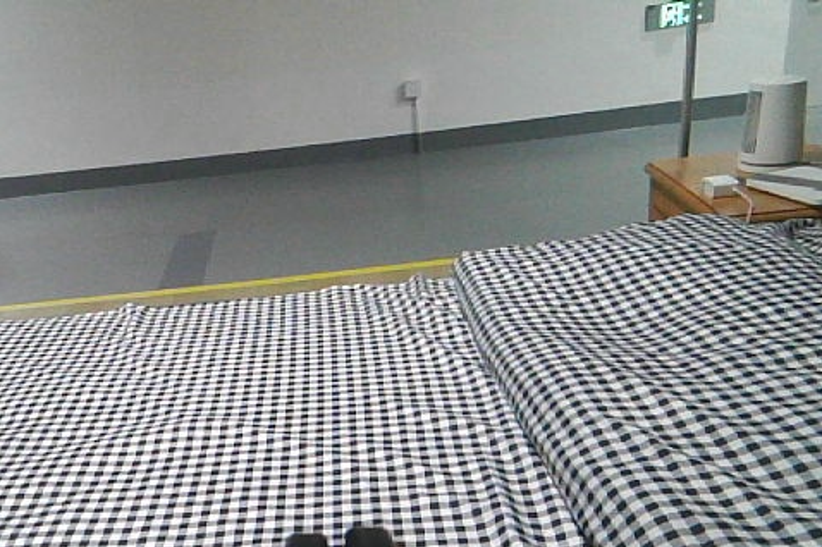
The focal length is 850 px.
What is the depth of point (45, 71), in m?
4.31
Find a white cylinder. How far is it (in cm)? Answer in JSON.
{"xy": [774, 104], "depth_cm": 177.7}
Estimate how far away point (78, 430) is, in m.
1.14
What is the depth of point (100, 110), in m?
4.40
